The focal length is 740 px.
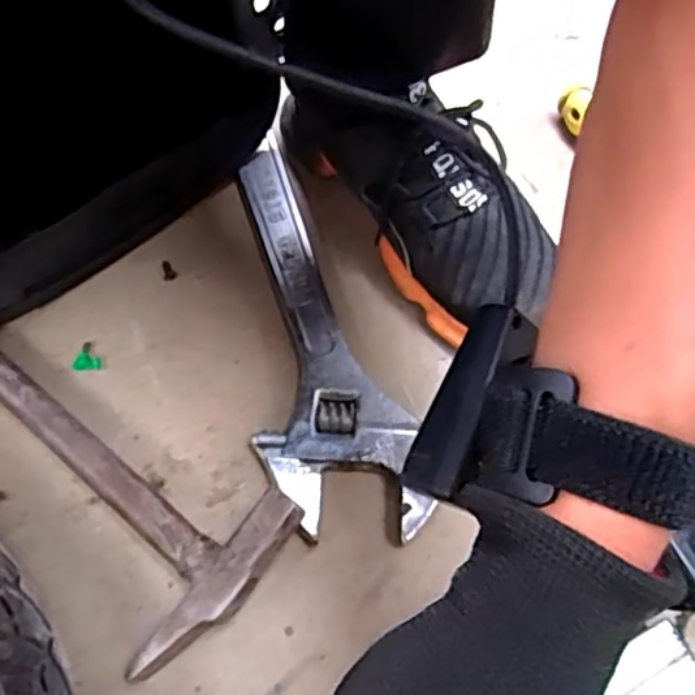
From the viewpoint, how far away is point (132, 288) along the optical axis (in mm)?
513

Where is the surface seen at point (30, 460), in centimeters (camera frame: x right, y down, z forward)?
(-19.6, 6.9, 46.0)

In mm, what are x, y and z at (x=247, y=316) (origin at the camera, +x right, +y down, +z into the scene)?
(-68, -21, 508)

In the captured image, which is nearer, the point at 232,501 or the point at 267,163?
the point at 232,501

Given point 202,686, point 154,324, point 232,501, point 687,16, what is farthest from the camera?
point 154,324

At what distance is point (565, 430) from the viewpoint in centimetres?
18.4

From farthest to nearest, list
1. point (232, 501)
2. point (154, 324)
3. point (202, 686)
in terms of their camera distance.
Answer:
point (154, 324) > point (232, 501) > point (202, 686)

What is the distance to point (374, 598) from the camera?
419 millimetres

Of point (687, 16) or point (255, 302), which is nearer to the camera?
point (687, 16)

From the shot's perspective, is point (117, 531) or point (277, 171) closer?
point (117, 531)

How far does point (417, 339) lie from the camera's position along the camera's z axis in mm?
496

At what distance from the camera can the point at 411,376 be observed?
482 millimetres

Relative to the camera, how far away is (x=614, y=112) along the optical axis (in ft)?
0.643

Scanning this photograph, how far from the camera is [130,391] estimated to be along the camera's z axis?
481 millimetres

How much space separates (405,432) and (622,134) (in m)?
0.276

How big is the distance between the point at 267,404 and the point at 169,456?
6.9 cm

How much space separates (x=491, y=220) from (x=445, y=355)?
9.3 cm

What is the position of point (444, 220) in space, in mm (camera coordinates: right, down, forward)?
(61, -79, 457)

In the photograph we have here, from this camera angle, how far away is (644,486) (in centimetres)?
17.4

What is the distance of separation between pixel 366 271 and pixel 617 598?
0.370 meters

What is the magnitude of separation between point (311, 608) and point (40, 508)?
6.85 inches

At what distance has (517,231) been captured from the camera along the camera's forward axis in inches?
18.29

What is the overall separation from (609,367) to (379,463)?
0.874 feet
